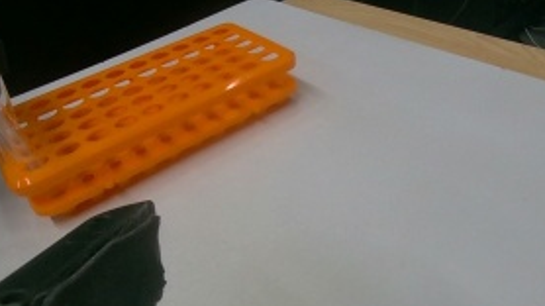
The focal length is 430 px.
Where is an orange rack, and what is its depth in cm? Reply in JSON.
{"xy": [132, 116], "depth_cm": 33.0}
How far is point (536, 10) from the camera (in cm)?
179.8
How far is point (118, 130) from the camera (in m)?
0.317
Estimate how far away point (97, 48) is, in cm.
103.5
